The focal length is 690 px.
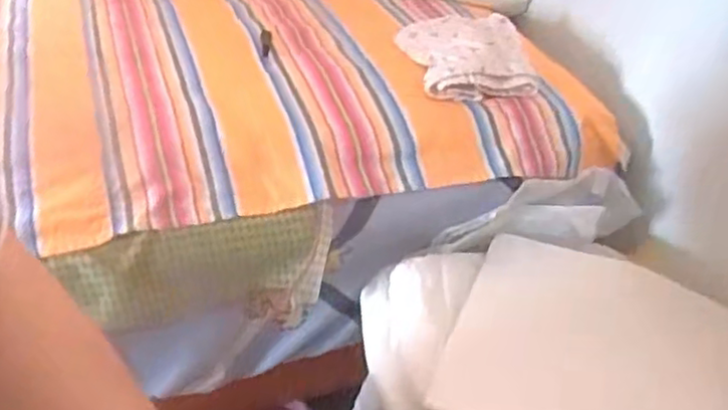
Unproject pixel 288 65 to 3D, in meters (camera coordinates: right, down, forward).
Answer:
(-0.081, -0.150, 0.743)

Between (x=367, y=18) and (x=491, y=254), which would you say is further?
(x=367, y=18)

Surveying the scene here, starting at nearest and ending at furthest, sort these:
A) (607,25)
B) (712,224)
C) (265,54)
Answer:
1. (265,54)
2. (607,25)
3. (712,224)

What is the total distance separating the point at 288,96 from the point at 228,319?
0.232 metres

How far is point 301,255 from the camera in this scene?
0.635 m

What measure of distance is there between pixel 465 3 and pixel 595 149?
0.897 ft

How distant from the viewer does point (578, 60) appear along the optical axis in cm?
90.8

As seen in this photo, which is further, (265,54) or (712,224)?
(712,224)

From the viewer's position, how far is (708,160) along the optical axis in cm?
119.8

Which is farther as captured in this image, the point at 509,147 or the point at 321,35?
the point at 321,35

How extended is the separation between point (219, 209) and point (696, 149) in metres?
0.927

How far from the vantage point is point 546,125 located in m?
0.757

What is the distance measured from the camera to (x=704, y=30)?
3.311ft

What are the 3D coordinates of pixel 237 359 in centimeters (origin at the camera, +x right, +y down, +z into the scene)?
(-12.8, 15.6, 68.9)

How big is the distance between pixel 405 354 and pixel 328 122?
24.4 centimetres

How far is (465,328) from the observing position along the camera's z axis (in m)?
0.600

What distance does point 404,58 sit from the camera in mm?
763

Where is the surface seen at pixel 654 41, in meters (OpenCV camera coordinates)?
(0.437, -0.246, 1.056)

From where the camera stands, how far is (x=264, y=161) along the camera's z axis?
0.664 m

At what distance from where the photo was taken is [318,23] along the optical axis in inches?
32.15

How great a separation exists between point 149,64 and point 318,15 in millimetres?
221

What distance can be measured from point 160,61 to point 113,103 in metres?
0.089

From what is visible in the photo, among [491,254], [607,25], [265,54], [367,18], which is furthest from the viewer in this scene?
[607,25]
